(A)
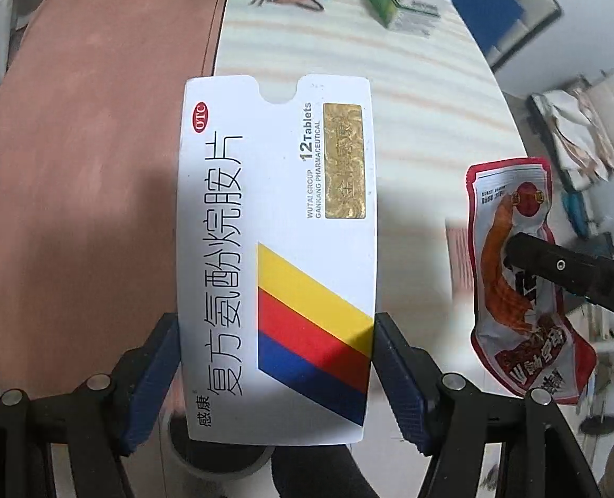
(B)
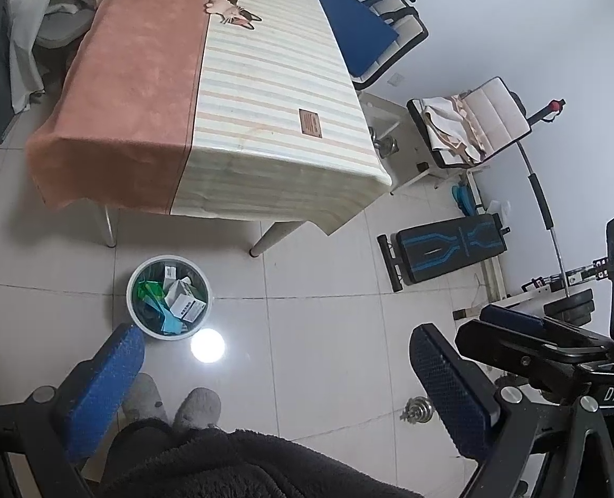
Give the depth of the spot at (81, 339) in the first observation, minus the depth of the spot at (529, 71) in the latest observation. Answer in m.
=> -1.457
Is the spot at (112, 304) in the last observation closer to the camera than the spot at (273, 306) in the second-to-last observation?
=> no
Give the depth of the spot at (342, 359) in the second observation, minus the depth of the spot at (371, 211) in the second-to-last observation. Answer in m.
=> 1.248
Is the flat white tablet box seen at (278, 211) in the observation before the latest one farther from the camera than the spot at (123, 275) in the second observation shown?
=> no
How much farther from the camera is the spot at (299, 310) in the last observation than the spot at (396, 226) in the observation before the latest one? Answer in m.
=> 1.012
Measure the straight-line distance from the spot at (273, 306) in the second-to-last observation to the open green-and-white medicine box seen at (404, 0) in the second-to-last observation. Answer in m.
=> 0.488
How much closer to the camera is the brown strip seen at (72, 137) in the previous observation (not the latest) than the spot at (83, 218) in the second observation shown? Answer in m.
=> 0.742
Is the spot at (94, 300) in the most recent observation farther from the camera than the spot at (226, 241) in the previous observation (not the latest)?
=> yes
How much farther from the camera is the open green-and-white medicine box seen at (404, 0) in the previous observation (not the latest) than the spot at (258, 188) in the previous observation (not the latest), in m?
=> 0.249
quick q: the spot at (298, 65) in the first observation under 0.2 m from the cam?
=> no
